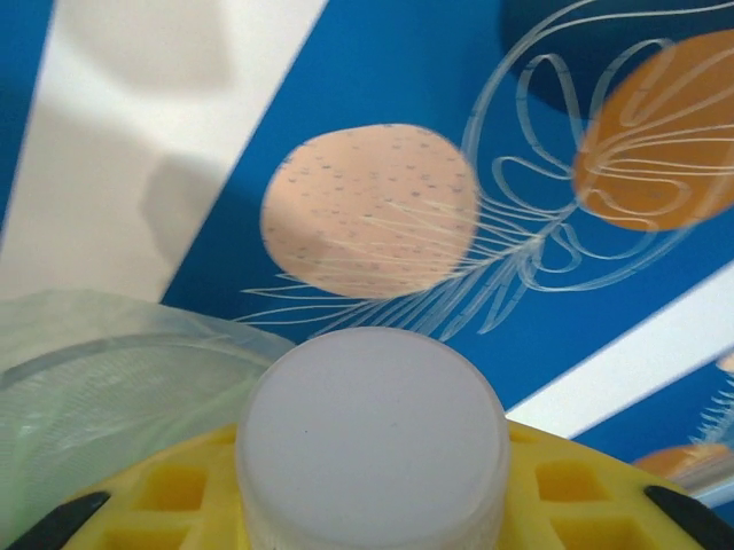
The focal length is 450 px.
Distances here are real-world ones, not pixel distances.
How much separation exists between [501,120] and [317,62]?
0.429 ft

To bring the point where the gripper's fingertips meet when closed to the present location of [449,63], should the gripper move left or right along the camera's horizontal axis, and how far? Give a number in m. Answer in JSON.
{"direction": "right", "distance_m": 0.050}

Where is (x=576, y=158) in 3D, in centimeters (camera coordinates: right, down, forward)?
(15.5, -8.6, 33.3)

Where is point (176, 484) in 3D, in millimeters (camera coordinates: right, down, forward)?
(-31, 34, 72)

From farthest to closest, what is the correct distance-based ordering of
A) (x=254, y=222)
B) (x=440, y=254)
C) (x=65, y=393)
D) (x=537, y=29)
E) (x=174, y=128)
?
(x=440, y=254) → (x=254, y=222) → (x=174, y=128) → (x=537, y=29) → (x=65, y=393)

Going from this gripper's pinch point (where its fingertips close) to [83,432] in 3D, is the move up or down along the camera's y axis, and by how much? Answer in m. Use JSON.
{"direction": "down", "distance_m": 0.064}

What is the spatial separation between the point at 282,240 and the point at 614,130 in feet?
0.85

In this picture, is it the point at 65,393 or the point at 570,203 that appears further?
the point at 570,203

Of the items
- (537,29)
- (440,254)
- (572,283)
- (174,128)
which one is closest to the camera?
(537,29)

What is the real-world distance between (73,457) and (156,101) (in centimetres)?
23.7

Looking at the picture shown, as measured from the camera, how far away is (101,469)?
308 mm

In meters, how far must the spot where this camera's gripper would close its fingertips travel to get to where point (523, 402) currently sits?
0.50

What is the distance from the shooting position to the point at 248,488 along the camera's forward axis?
62mm

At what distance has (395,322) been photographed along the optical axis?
43.8cm

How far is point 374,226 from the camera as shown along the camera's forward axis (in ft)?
1.19

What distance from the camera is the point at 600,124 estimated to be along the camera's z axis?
1.037 feet

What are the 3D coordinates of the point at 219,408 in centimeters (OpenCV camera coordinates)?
(-10.1, 9.1, 30.5)

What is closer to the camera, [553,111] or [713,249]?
[553,111]

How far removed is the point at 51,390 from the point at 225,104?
194 millimetres

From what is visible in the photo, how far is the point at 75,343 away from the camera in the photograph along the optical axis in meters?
0.23

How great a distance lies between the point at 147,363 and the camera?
0.27 meters

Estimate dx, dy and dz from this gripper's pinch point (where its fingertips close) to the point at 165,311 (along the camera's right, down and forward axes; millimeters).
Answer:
(-126, -12, 184)

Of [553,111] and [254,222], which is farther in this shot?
[254,222]

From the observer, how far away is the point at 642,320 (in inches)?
17.92

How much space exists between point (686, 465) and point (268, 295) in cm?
69.8

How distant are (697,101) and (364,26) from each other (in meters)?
0.24

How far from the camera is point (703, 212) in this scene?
371mm
